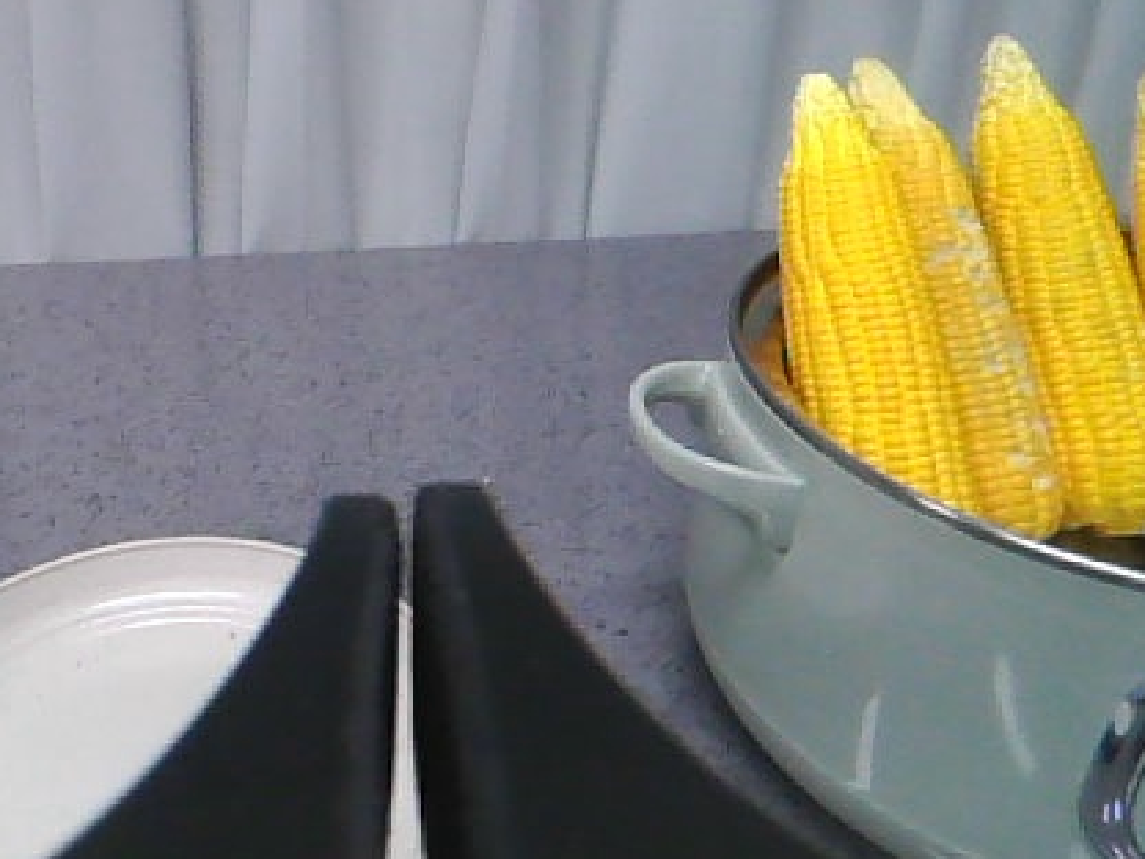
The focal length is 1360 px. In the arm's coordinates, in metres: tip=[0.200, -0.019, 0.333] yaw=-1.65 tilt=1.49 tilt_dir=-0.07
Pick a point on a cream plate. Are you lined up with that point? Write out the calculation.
Cream plate: pixel (53, 684)
Going straight down, the gripper lands: below the image
Gap right in the image ≈ -0.110 m
Gap up in the image ≈ 0.257 m
Image right, in the arm's axes = (cos(yaw), sin(yaw)) = (cos(-1.65), sin(-1.65)) = (-0.079, -0.997)
Image up, in the arm's axes = (-sin(yaw), cos(yaw)) = (0.997, -0.079)
Move = gap right × image right + gap up × image up = -0.110 × (-0.079, -0.997) + 0.257 × (0.997, -0.079) = (0.265, 0.089) m
New position = tip + move = (0.200, -0.019) + (0.265, 0.089) = (0.465, 0.070) m
Distance to move = √(0.265² + 0.089²) = 0.280 m
Lined up (within 0.02 m)? 0.280 ≥ 0.02, so no
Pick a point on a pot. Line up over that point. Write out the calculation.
Pot: pixel (1063, 725)
Going straight down, the gripper lands: below the image
Gap right in the image ≈ 0.172 m
Gap up in the image ≈ 0.159 m
Image right, in the arm's axes = (cos(yaw), sin(yaw)) = (cos(-1.65), sin(-1.65)) = (-0.079, -0.997)
Image up, in the arm's axes = (-sin(yaw), cos(yaw)) = (0.997, -0.079)
Move = gap right × image right + gap up × image up = 0.172 × (-0.079, -0.997) + 0.159 × (0.997, -0.079) = (0.145, -0.184) m
New position = tip + move = (0.200, -0.019) + (0.145, -0.184) = (0.345, -0.203) m
Distance to move = √(0.145² + (-0.184)²) = 0.234 m
Already lined up (within 0.02 m)? 0.234 ≥ 0.02, so no
